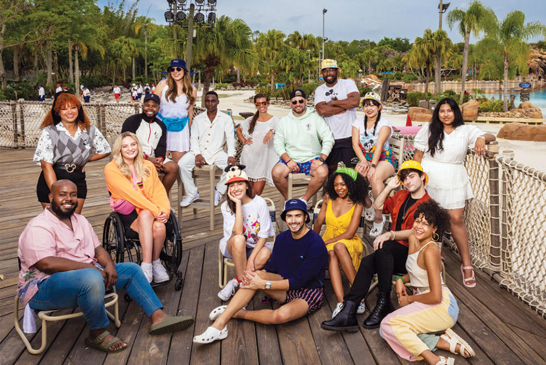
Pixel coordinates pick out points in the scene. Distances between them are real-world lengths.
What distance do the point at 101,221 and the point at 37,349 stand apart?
2.83 m

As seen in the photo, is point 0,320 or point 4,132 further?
point 4,132

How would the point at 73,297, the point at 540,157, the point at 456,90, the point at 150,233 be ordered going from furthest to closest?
the point at 456,90 > the point at 540,157 > the point at 150,233 > the point at 73,297

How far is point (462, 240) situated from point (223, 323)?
2.17 metres

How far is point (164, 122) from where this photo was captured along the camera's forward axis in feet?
17.0

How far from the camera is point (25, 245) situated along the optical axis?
2.78 m

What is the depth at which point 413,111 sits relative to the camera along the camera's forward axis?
25.0 meters

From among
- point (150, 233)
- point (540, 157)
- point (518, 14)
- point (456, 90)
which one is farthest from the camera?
point (456, 90)

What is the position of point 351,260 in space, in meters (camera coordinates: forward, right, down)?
(3.46, 0.57, 0.57)

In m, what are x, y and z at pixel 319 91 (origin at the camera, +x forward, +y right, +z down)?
(5.12, 0.50, -0.99)

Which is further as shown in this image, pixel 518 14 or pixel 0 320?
pixel 518 14

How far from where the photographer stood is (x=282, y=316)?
121 inches

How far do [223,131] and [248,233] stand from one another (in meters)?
1.98

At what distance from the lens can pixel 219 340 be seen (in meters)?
2.96

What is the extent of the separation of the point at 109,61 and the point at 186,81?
187 ft

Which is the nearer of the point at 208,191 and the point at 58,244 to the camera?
the point at 58,244

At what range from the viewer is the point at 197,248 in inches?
182

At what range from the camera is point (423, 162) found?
4.14m

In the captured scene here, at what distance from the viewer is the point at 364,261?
10.6 feet

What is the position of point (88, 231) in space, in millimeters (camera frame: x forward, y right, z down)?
(3061, -1201, 320)

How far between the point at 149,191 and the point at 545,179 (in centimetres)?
294

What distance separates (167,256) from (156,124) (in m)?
1.65

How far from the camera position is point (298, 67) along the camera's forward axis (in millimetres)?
43250
